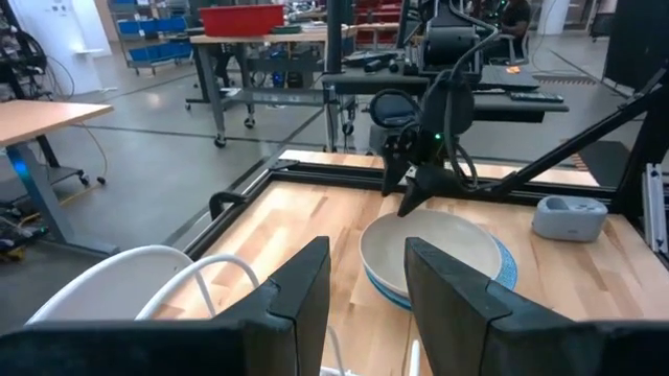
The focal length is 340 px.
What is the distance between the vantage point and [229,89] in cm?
379.6

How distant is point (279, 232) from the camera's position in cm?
63.0

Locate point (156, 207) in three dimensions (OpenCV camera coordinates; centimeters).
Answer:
(-126.3, 11.2, 234.5)

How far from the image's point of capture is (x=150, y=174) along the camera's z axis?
2784mm

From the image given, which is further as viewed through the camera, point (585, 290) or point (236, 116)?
point (236, 116)

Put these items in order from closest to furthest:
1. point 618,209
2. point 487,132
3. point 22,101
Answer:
point 618,209
point 22,101
point 487,132

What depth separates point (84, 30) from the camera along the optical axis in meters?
4.530

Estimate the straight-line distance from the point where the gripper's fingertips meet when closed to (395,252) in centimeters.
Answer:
44.7

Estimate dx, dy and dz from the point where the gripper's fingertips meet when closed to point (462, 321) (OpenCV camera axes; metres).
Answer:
(0.015, 0.007, -0.042)

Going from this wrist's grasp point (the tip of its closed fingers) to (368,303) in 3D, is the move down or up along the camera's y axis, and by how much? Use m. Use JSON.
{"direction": "down", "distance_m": 0.139}

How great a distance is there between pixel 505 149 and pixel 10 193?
3741 millimetres

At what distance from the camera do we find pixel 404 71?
3.580ft

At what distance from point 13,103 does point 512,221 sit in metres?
2.510

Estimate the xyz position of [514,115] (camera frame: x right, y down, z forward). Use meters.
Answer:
(0.575, -0.246, 1.091)

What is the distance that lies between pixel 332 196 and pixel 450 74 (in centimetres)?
39.6

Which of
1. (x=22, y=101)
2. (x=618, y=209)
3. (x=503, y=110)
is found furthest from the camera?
(x=22, y=101)

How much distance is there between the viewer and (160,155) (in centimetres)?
313.9

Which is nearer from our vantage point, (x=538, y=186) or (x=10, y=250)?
(x=538, y=186)

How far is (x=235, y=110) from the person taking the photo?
165.57 inches

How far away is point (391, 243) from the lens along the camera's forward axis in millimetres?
548

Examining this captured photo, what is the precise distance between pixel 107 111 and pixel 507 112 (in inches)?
72.11

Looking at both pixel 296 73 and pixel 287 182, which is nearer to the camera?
pixel 287 182

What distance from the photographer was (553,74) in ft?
14.821

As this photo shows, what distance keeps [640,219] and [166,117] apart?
14.657 feet

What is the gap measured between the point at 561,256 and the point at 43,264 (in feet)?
7.927

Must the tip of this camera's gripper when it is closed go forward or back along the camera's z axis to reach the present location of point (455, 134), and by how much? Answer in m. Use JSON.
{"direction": "forward", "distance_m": 0.306}

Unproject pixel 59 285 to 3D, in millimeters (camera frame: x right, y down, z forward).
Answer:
(-1435, 487, 1725)
